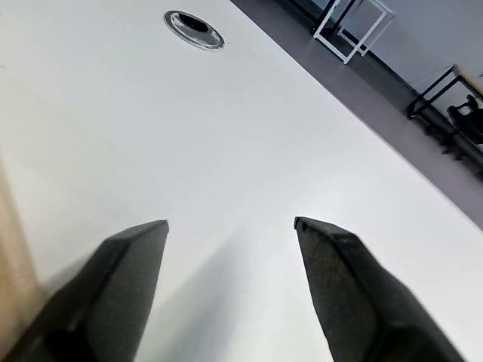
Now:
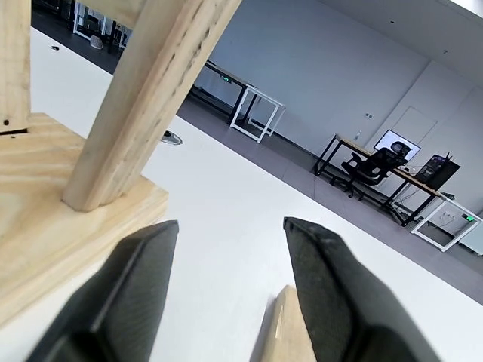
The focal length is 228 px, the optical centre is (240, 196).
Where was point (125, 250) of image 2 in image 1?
on the gripper
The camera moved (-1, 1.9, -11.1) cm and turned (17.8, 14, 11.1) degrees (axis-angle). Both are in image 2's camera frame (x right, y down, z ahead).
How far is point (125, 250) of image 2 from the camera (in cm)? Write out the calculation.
In image 1: it moves with the camera, so can't triangulate
Depth ≈ 6.8 cm
